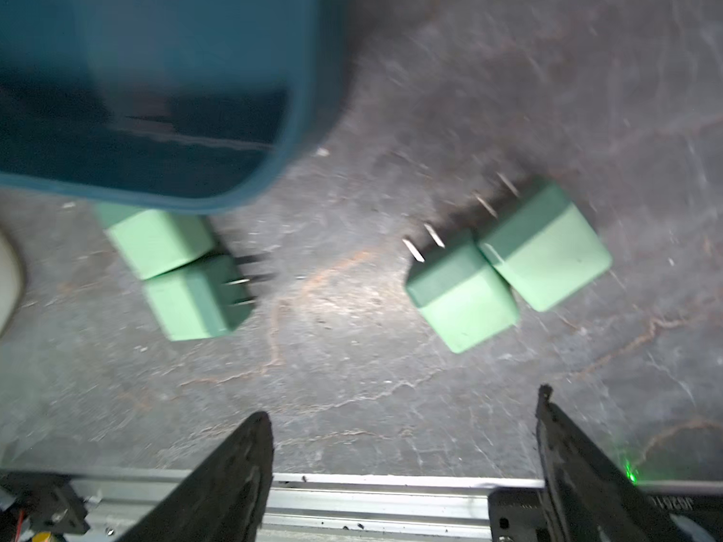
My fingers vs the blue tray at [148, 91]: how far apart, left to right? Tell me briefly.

142 millimetres to the left, more or less.

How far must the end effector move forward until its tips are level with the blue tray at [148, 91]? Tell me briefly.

Around 133 millimetres forward.

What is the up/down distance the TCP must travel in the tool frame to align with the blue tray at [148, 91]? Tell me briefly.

85 millimetres up.

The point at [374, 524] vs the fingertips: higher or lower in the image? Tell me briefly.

In the image, the point at [374, 524] appears lower than the fingertips.

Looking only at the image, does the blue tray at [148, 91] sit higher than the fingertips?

Yes.

